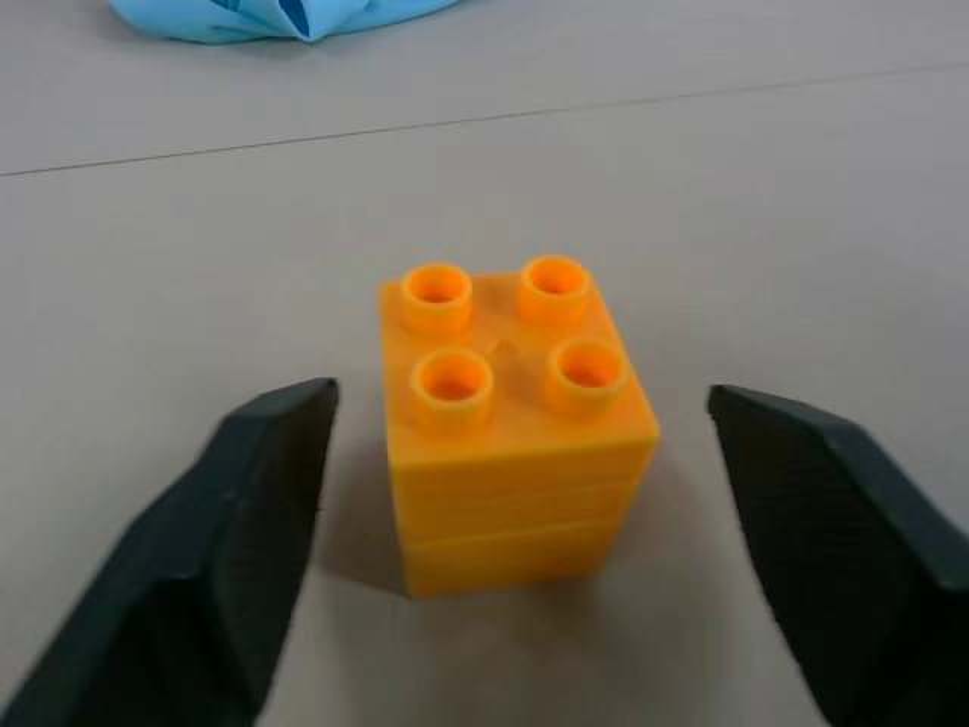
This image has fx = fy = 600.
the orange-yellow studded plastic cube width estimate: 3 cm
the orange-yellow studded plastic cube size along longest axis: 5 cm
